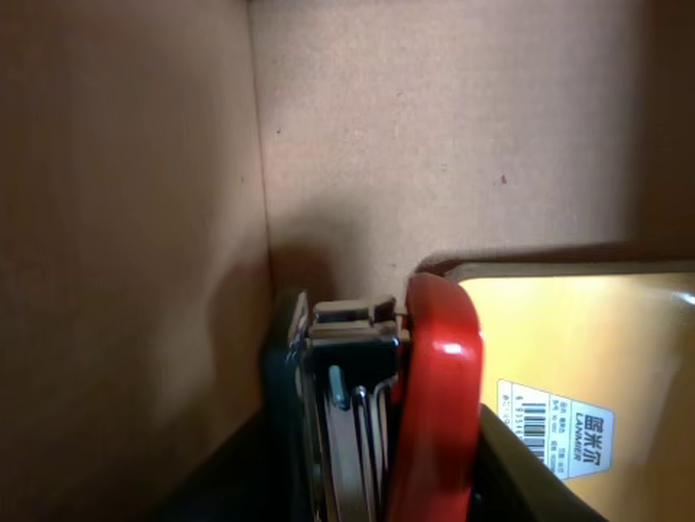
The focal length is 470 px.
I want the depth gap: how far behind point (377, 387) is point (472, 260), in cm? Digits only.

5

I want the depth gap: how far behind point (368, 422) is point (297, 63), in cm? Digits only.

4

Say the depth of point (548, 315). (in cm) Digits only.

10

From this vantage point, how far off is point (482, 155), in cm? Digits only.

11

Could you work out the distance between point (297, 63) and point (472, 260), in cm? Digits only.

6

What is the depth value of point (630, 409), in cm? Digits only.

10

